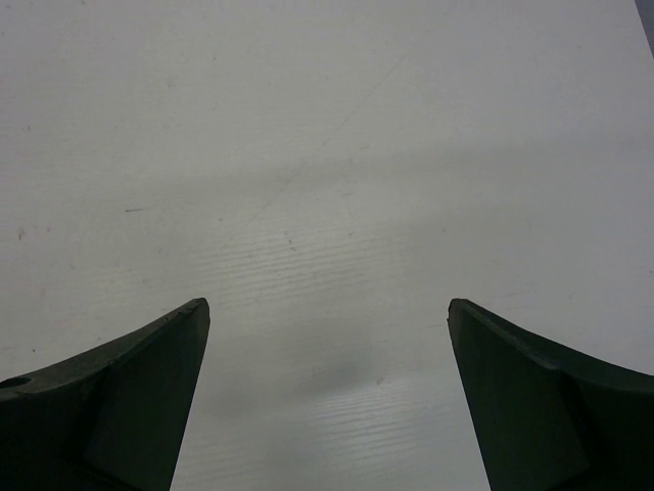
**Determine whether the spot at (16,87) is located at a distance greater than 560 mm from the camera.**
no

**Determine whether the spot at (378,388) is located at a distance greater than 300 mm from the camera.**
no

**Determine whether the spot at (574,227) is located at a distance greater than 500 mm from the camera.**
no

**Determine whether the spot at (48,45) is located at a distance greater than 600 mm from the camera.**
no

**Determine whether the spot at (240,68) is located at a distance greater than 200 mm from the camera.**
yes

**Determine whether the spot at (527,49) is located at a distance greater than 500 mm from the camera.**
no

